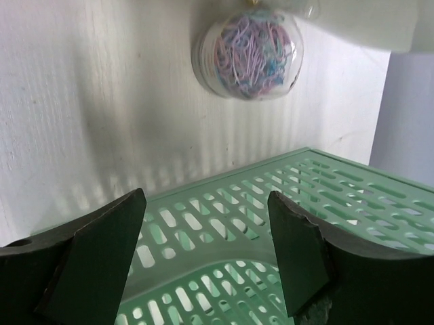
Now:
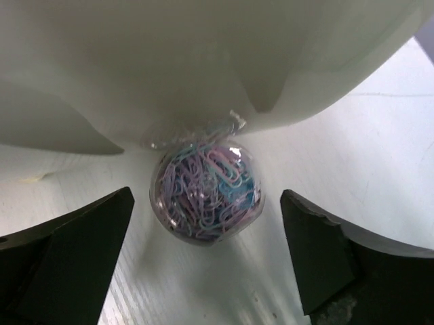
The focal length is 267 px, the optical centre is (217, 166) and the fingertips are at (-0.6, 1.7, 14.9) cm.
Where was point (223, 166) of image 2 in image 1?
[276, 44]
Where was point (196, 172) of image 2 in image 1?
[263, 39]
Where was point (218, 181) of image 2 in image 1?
[270, 54]
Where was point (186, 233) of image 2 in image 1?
[230, 81]
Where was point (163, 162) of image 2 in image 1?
[239, 10]
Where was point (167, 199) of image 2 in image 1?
[227, 45]
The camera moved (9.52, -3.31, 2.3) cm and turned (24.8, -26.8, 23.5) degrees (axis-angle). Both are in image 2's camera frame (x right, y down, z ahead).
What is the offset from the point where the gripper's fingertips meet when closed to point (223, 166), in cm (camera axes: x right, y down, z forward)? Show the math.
In image 1: (276, 44)
Lens distortion: small
With the camera's turn undone = (276, 44) rotated by (-24.8, 26.8, -23.5) degrees = (375, 115)
Disparity in x = 375 - 223 = 152 px
Pixels from centre = 375 - 217 = 158 px
Depth = (focal length × move right - pixels from centre × move ahead) / disparity = (267 × 9.52 - 158 × 2.3) / 152 = (2541.84 - 363.4) / 152 = 2178.44 / 152 = 14.3 cm
Right of the camera = (x - centre x) × depth / focal length = (223 - 217) × 14.3 / 267 = 0.3 cm
Down from the camera = (y - centre y) × depth / focal length = (166 - 166) × 14.3 / 267 = 0.0 cm
Offset = (right, down, depth) - fingertips = (0.3, 0.0, 14.3) - (-0.6, 1.7, 14.9) = (0.9, -1.7, -0.6) cm
Between the fingers? maybe
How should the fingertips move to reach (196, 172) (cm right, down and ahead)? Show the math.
In image 1: (263, 39)
Lens distortion: small
With the camera's turn undone = (263, 39) rotated by (-24.8, 26.8, -23.5) degrees = (358, 118)
Disparity in x = 358 - 196 = 162 px
Pixels from centre = 358 - 217 = 141 px
Depth = (focal length × move right - pixels from centre × move ahead) / disparity = (267 × 9.52 - 141 × 2.3) / 162 = (2541.84 - 324.3) / 162 = 2217.54 / 162 = 13.7 cm
Right of the camera = (x - centre x) × depth / focal length = (196 - 217) × 13.7 / 267 = -1.1 cm
Down from the camera = (y - centre y) × depth / focal length = (172 - 166) × 13.7 / 267 = 0.3 cm
Offset = (right, down, depth) - fingertips = (-1.1, 0.3, 13.7) - (-0.6, 1.7, 14.9) = (-0.5, -1.4, -1.2) cm
Between the fingers? maybe
